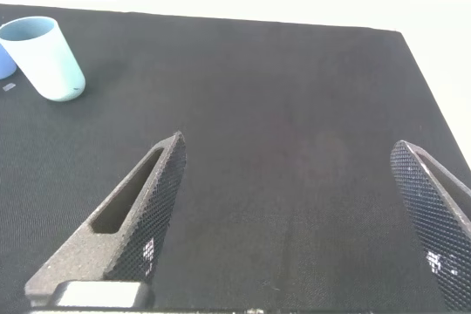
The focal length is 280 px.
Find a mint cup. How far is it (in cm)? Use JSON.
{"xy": [42, 58], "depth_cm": 37.8}
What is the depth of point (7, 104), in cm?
43.2
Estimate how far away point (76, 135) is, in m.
0.397
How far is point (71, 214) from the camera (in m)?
0.323
